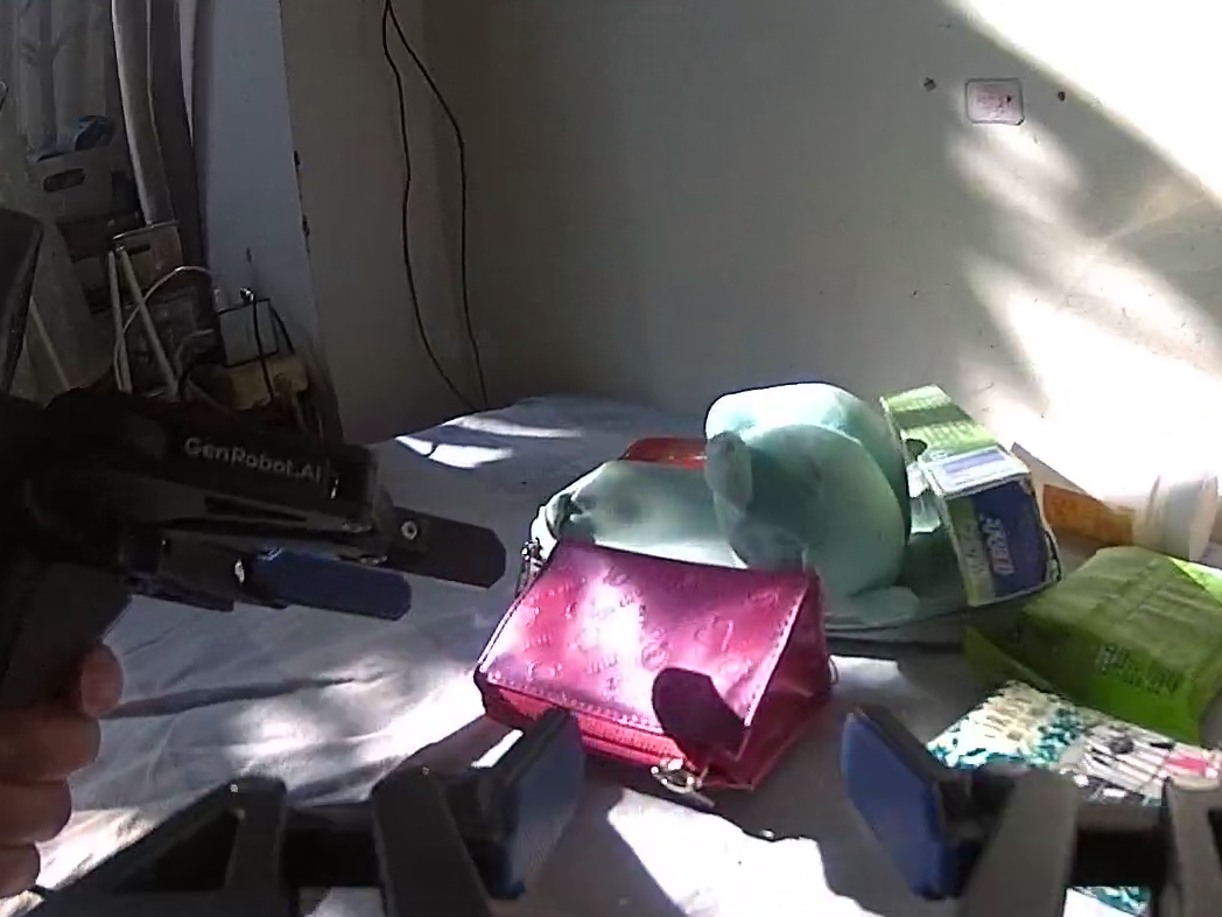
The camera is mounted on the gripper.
Which way does the small sticker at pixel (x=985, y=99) have to go in the picture to reach the pink wallet? Up or down?
Answer: down
To reach the small sticker, which is stationary, would the pink wallet move closer to the camera or farther from the camera?
Answer: farther
In image coordinates, is the pink wallet located right or left of the small sticker?
Answer: left
